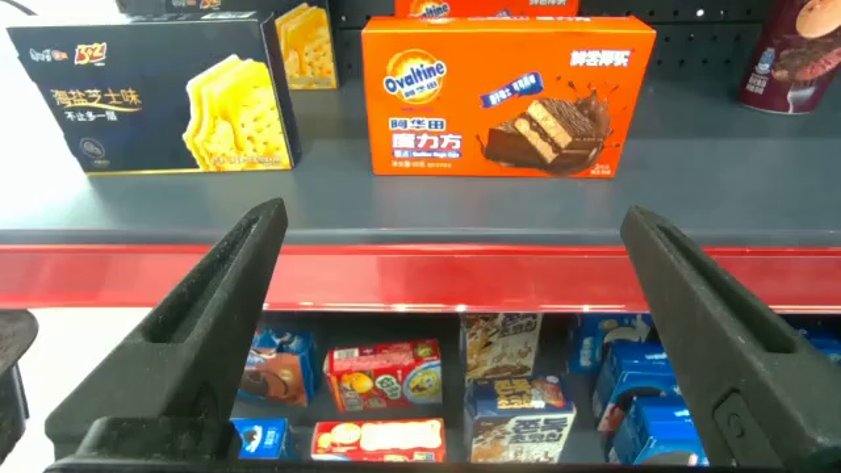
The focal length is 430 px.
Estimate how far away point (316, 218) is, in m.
0.264
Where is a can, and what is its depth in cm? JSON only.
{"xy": [795, 59], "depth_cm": 37.1}
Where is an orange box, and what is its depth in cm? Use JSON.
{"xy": [501, 93], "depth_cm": 26.7}
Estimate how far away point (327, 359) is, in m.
0.489
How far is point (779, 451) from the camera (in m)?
0.066
